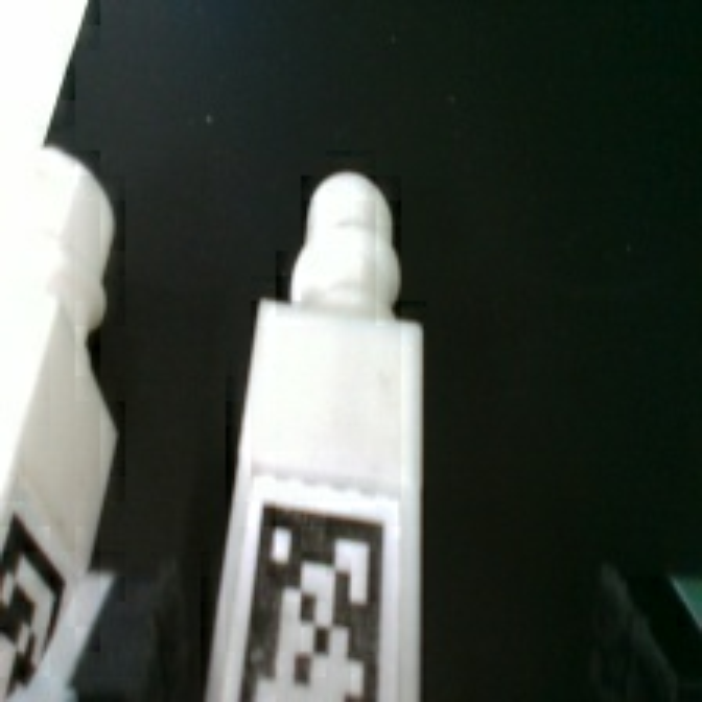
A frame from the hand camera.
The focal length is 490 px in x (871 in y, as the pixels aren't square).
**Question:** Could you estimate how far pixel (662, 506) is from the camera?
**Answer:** 4.4 inches

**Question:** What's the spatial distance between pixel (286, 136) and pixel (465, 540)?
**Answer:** 3.2 inches

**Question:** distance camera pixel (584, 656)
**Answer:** 4.0 inches

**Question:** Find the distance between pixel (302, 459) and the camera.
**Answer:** 3.2 inches

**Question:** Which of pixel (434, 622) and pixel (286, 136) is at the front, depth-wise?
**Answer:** pixel (434, 622)

